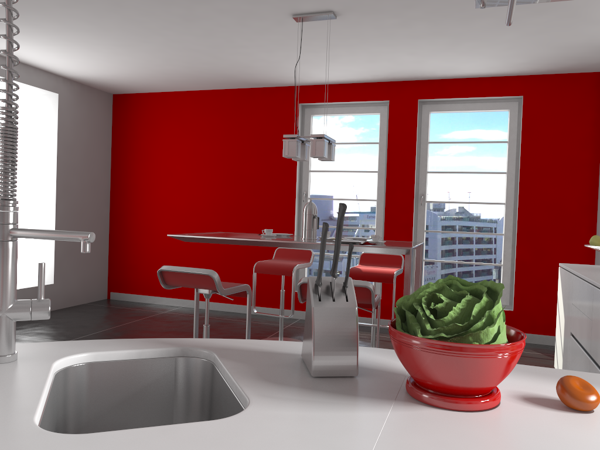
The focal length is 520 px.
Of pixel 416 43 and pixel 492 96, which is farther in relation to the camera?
pixel 492 96

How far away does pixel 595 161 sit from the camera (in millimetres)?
4862

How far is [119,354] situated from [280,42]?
12.1 feet

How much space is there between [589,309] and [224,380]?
2.53m

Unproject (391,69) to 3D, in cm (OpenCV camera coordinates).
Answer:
(88, -150, 501)

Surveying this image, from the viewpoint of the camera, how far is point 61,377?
3.39ft

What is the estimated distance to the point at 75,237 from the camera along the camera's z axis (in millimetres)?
941

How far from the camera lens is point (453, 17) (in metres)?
3.65

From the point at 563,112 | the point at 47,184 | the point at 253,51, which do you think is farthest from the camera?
the point at 47,184

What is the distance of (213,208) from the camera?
6140mm

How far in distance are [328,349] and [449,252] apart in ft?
15.4

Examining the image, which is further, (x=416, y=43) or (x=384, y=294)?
(x=384, y=294)

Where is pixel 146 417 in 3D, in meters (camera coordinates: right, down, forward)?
(-0.33, 0.42, 1.12)

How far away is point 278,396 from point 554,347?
482 cm

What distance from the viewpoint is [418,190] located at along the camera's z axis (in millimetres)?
5510

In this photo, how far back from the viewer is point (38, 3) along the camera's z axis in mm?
3672

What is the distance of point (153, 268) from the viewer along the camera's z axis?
6.42 metres

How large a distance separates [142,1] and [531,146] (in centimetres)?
372

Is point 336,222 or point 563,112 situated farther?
point 336,222

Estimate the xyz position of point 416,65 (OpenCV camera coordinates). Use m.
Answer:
(1.09, -1.49, 4.86)

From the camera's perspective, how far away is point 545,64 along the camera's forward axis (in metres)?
4.67

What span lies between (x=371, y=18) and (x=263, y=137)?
7.97 ft

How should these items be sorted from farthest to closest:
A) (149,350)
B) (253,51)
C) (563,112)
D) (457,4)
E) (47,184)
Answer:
(47,184)
(563,112)
(253,51)
(457,4)
(149,350)
